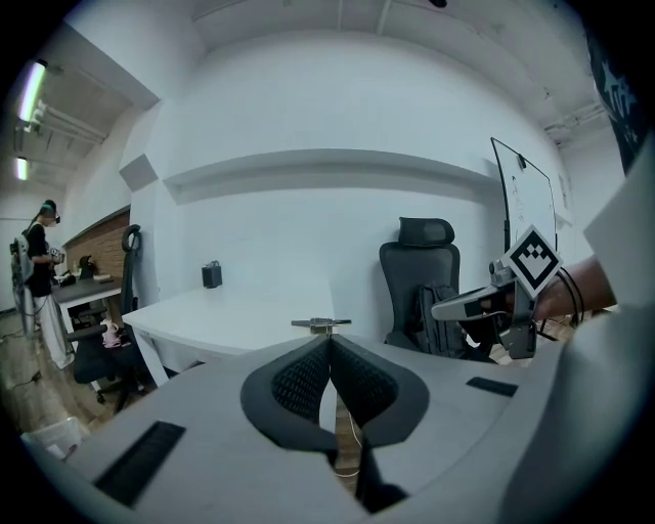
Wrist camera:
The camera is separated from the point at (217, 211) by eighty-nine centimetres.
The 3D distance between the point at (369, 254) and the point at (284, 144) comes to eighty-two centimetres.
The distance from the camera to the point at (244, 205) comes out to ninety centimetres.
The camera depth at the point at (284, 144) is seventy-two centimetres.
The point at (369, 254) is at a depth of ninety-five centimetres.
